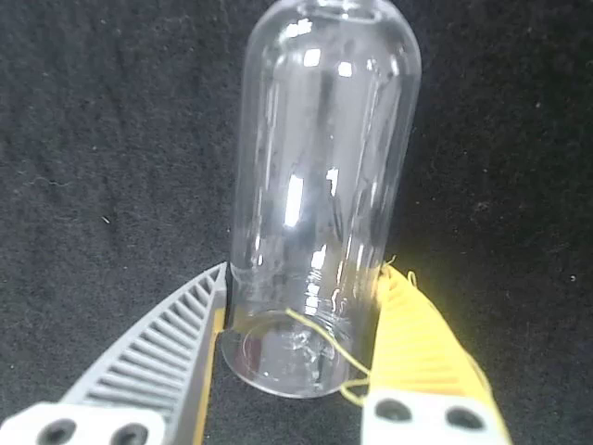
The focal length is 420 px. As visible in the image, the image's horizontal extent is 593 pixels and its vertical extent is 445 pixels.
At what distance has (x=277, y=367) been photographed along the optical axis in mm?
117

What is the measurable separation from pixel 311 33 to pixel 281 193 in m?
0.039

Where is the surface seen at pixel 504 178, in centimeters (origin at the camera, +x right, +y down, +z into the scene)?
(6.7, -1.2, 12.9)

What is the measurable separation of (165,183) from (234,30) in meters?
0.055

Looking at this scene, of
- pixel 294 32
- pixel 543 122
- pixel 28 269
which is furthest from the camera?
pixel 28 269

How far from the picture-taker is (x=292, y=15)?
10.0 centimetres

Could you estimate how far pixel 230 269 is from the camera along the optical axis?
0.411 ft

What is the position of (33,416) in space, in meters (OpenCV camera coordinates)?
(-0.042, 0.034, 0.071)

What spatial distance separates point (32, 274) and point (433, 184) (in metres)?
0.152

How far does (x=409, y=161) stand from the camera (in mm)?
132

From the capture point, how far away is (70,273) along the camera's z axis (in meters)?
0.163

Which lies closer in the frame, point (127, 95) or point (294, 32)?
point (294, 32)

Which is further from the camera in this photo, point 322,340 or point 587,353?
point 587,353

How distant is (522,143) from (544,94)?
0.015m

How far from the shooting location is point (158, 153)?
0.469ft

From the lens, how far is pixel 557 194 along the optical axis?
12.9 cm

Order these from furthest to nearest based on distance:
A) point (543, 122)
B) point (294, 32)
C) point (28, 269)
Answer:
point (28, 269) → point (543, 122) → point (294, 32)

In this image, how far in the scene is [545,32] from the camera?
4.59 inches

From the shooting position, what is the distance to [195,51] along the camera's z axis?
13.1 centimetres

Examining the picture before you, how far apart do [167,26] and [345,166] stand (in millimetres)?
73

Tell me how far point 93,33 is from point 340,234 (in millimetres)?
101

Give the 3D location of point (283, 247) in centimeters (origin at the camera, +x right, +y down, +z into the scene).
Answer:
(-0.1, 0.8, 11.3)

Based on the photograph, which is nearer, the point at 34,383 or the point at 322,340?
the point at 322,340
